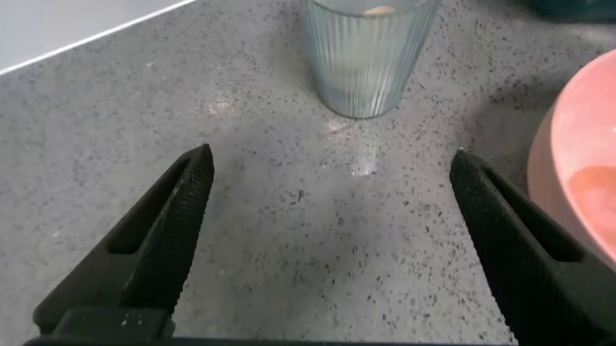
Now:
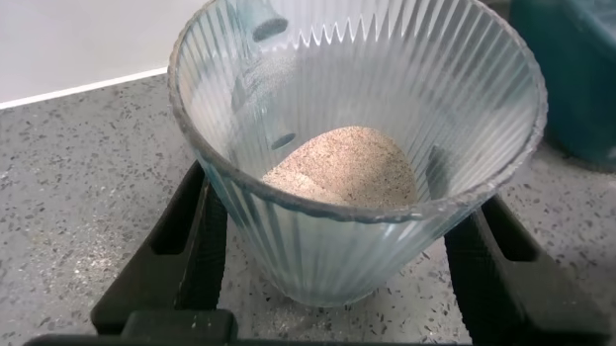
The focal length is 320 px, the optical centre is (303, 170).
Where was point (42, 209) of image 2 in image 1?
[180, 79]
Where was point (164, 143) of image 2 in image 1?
[245, 34]
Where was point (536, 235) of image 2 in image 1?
[503, 71]
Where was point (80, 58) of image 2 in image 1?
out of view
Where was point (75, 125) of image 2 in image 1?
[184, 28]
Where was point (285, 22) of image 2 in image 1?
out of view
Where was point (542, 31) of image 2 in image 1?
out of view
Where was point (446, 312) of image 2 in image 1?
[433, 117]
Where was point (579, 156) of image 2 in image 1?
[549, 12]
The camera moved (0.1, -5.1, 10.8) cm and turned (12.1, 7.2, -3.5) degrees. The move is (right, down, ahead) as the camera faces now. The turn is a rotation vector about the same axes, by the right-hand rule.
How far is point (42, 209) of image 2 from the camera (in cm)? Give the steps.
In image 1: (180, 79)
Lens distortion: small
With the camera's turn undone = (180, 79) rotated by (-12.1, -7.2, 3.5) degrees = (141, 137)
Shift in x = 141 - 42 = 99 px
Pixels from centre = 141 - 303 = -162 px
Depth = (focal length * move right - pixels from centre * move ahead) / shift = (320 * 0.1 - (-162) * 10.8) / 99 = (32 - (-1749.6)) / 99 = 1781.6 / 99 = 18.0 cm
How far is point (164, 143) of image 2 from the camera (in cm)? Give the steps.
In image 1: (245, 34)
Lens distortion: small
With the camera's turn undone = (245, 34) rotated by (-12.1, -7.2, 3.5) degrees = (214, 101)
Shift in x = 214 - 164 = 50 px
Pixels from centre = 214 - 303 = -89 px
Depth = (focal length * move right - pixels from centre * move ahead) / shift = (320 * 0.1 - (-89) * 10.8) / 50 = (32 - (-961.2)) / 50 = 993.2 / 50 = 19.9 cm
